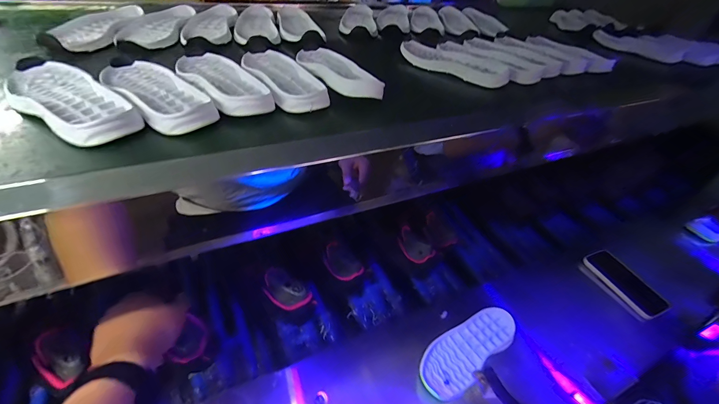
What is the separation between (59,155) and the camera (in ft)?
0.97

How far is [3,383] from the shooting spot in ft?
1.54

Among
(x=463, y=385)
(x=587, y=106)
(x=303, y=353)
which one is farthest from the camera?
(x=587, y=106)

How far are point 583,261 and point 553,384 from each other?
0.61 metres

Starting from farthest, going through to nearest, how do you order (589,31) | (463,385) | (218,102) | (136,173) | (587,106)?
(589,31), (587,106), (463,385), (218,102), (136,173)

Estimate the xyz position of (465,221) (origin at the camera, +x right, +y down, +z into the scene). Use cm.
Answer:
(27.1, 4.9, 81.9)

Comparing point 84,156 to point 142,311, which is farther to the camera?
point 142,311

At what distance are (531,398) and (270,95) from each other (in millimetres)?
1235

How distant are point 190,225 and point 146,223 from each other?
113 mm

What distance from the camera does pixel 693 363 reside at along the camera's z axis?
729 mm

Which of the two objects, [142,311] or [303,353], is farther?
[303,353]

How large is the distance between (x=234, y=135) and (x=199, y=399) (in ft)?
1.32

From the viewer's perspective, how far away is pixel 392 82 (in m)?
0.75

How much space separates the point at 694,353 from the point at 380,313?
0.75m

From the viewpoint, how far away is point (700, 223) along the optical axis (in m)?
0.81

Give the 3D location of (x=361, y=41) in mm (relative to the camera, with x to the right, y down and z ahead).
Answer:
(4, -359, 712)

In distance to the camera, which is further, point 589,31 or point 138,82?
point 589,31

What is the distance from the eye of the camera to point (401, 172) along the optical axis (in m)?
0.91

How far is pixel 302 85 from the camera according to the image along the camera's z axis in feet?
1.43

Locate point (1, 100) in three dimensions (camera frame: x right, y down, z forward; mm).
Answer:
(-404, -115, 361)

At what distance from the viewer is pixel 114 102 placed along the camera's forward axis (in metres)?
0.36

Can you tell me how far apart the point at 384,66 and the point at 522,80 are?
312 mm

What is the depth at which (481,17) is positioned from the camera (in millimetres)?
888
